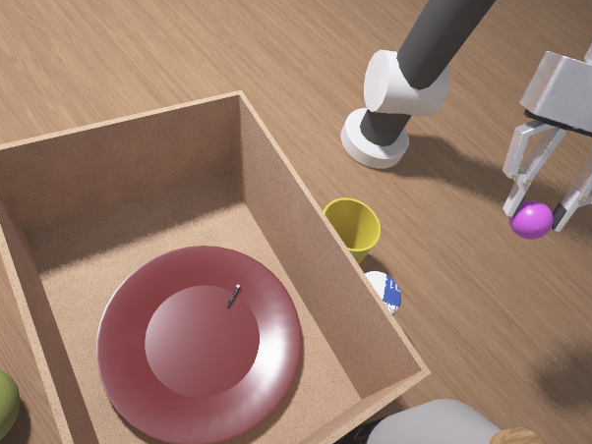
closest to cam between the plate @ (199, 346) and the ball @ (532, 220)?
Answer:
the ball
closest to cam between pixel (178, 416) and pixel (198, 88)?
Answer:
pixel (178, 416)
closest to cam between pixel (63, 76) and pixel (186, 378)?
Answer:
pixel (186, 378)
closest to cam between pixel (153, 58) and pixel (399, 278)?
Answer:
pixel (399, 278)
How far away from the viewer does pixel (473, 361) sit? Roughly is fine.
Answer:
about 625 mm
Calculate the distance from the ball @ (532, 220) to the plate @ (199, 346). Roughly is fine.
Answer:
about 403 mm
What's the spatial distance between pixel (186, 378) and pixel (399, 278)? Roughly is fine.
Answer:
about 341 mm
